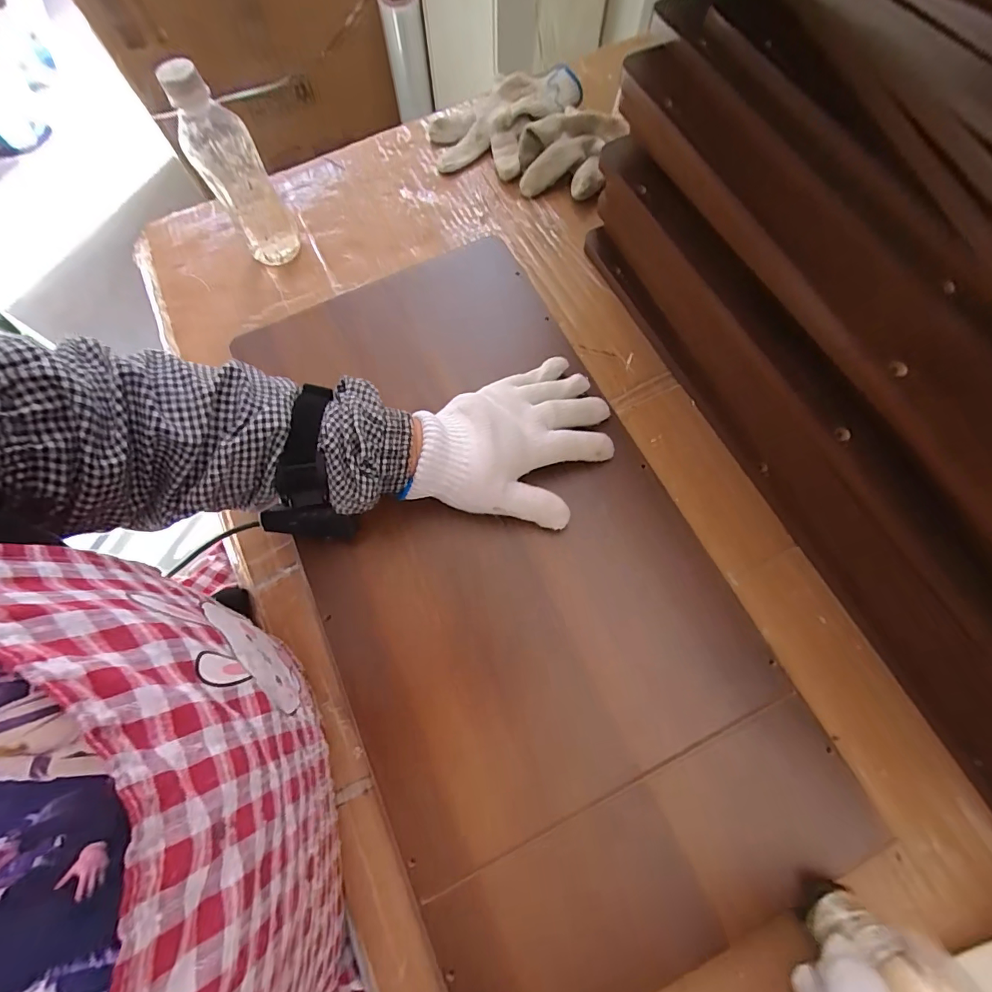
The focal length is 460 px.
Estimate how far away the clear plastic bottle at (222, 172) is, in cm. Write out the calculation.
Endpoints: (162, 62), (295, 258)
True size ≈ 21.9 cm
Size in the image = √((295 − 162)² + (258 − 62)²) = 237 px
Depth = focal length × true size / size in the image = 460 × 21.9 / 237 = 42.5 cm
